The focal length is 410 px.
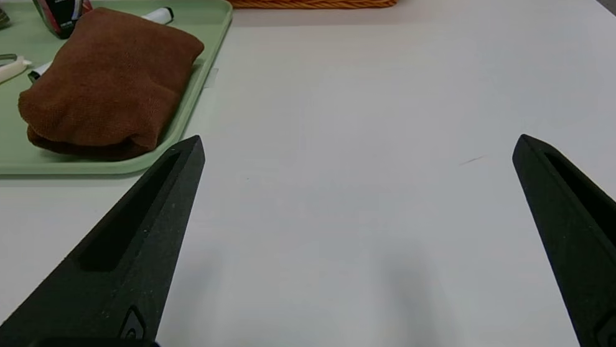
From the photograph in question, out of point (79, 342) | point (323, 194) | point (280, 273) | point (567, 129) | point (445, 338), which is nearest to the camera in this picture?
point (79, 342)

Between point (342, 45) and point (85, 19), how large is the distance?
0.688 feet

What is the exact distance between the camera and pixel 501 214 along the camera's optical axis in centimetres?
22.0

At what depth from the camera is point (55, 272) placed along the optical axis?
78 millimetres

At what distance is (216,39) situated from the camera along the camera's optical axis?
0.373 meters

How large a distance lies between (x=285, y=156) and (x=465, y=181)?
11.3 centimetres

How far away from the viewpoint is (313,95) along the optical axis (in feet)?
1.038

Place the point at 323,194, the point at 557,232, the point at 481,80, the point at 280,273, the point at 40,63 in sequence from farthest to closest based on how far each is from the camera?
1. the point at 40,63
2. the point at 481,80
3. the point at 323,194
4. the point at 280,273
5. the point at 557,232

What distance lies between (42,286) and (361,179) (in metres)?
0.190

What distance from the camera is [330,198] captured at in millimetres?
236

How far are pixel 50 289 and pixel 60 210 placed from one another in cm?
18.8

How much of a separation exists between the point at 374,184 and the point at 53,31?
1.170 feet

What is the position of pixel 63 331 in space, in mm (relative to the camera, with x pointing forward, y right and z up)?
(67, -40, -26)

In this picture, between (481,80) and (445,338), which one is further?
(481,80)

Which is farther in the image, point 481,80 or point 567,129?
point 481,80

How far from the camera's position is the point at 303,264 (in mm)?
203

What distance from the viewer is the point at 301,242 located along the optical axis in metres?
0.214

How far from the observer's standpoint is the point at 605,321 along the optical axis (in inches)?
3.13

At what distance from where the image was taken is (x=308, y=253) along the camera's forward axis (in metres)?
0.207

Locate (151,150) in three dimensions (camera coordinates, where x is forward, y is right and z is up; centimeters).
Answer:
(26.7, -10.2, 1.5)

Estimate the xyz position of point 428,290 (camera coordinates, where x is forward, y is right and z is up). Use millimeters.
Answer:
(189, 57, -55)

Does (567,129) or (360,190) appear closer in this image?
(360,190)

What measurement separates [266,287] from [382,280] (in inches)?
2.20
